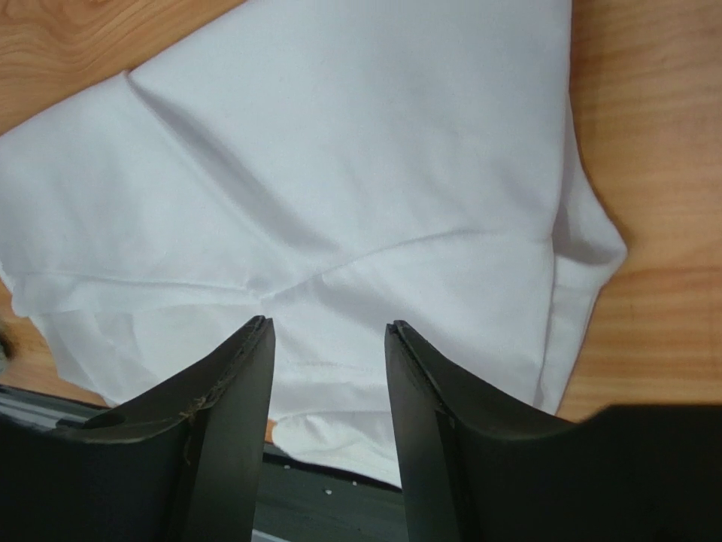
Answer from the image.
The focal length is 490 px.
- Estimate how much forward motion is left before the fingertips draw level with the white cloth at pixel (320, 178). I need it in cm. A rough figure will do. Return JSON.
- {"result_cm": 12}
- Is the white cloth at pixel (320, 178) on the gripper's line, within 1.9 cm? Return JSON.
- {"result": false}
